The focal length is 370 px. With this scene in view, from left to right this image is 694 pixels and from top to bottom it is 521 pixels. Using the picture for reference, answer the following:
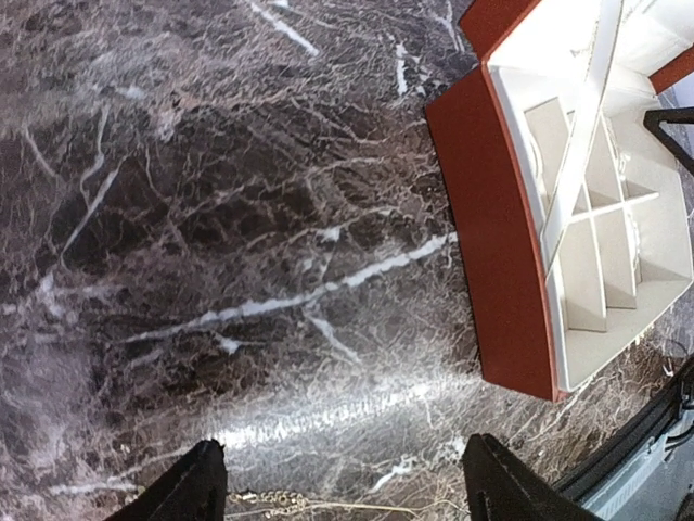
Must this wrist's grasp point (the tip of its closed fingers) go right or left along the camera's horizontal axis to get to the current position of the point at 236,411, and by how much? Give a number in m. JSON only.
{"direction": "left", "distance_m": 0.049}

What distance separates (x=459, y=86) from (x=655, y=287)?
0.257 meters

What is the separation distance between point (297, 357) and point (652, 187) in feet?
1.078

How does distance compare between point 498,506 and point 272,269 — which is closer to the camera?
point 498,506

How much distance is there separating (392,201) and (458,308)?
0.238ft

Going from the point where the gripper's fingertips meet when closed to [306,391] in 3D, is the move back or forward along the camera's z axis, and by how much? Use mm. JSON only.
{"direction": "forward", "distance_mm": 78}

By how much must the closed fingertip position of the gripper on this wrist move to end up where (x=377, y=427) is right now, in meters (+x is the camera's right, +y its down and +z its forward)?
(0.019, 0.033, 0.090)

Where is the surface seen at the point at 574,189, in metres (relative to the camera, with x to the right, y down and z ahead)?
(0.097, -0.030, 0.129)

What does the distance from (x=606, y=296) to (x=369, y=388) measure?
208mm

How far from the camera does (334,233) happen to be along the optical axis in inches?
7.13

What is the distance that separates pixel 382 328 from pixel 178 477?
0.435ft

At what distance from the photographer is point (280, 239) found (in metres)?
0.171

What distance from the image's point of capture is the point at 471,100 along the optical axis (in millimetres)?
166

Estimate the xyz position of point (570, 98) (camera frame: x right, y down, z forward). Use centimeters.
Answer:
(16.1, -11.3, 20.5)

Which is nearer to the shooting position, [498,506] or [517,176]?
[498,506]

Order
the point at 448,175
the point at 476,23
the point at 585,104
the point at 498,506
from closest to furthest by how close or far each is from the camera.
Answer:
the point at 498,506
the point at 585,104
the point at 476,23
the point at 448,175

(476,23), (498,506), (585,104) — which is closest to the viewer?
(498,506)

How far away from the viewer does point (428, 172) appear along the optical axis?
8.04 inches

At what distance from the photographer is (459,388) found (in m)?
0.203

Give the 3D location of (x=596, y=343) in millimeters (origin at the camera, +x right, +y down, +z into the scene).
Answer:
(165, 52, 194)

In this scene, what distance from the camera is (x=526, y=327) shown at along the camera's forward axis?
0.167 m

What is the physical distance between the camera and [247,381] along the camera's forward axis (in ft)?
0.528

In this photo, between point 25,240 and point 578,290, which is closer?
point 25,240

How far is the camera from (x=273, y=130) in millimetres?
173

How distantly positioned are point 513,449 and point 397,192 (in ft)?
0.635

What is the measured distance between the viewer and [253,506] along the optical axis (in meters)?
0.155

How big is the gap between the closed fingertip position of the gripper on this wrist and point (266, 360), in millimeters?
81
